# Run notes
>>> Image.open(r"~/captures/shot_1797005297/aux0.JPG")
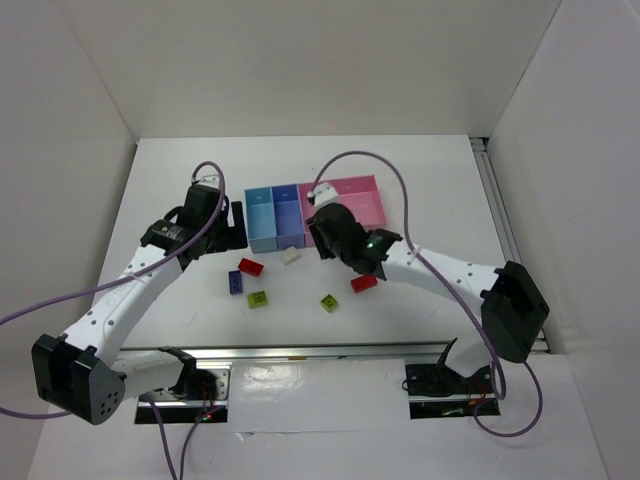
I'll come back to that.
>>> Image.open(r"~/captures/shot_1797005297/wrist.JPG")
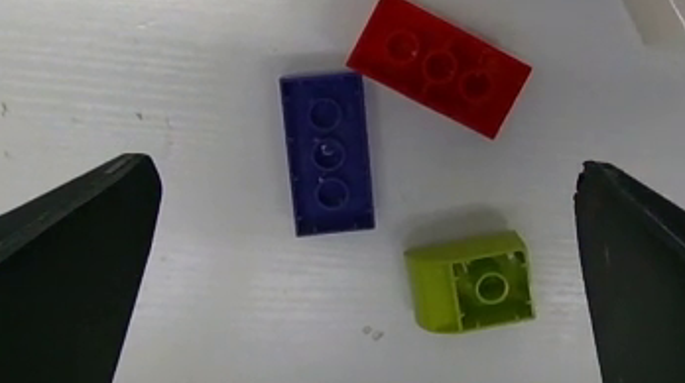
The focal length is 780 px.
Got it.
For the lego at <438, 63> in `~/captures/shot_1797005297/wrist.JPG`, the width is 32 millimetres.
